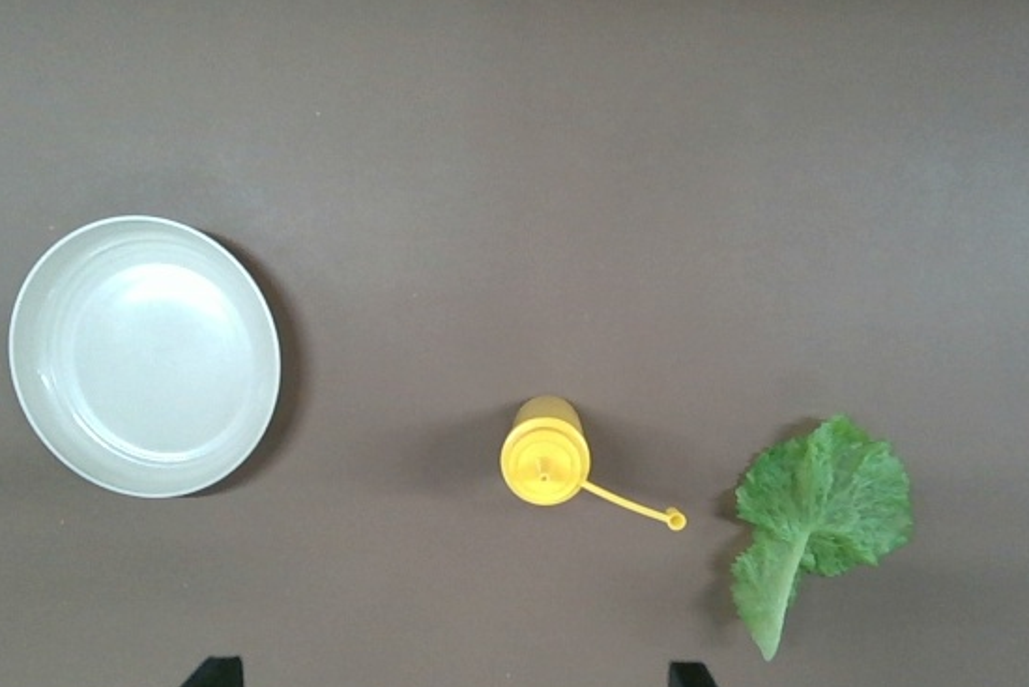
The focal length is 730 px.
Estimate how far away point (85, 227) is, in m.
0.523
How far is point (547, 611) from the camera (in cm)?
54.1
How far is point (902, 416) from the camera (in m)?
0.506
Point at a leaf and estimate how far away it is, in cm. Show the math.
Location: (818, 521)
Edge pixels: (731, 586), (891, 447)
Size in pixels = √((891 - 731)² + (586 - 447)²) = 212 px
True size ≈ 14.6 cm
Distance from the camera = focal length × true size / size in pixels = 730 × 14.6 / 212 = 50.3 cm
